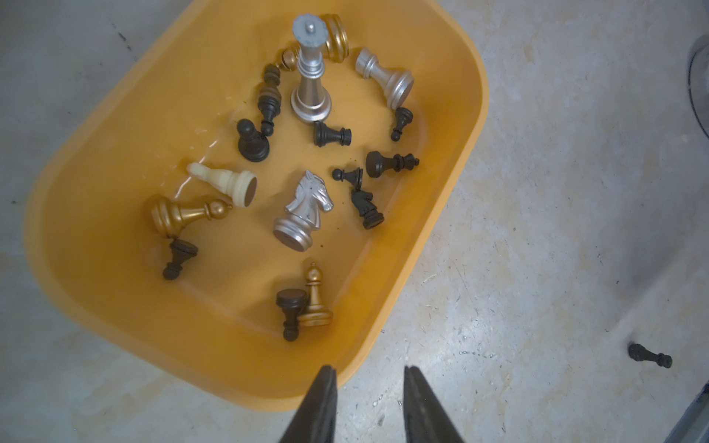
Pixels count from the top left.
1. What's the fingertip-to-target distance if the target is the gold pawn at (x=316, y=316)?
7.7 cm.
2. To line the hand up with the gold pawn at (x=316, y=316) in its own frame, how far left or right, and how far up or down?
Left 3.0 cm; down 3.5 cm.
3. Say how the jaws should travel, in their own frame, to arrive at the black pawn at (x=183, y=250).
Left 11.4 cm; up 0.5 cm; forward 7.4 cm.
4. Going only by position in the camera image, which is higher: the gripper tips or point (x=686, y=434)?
The gripper tips.
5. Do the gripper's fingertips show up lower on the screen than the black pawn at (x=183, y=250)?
Yes.
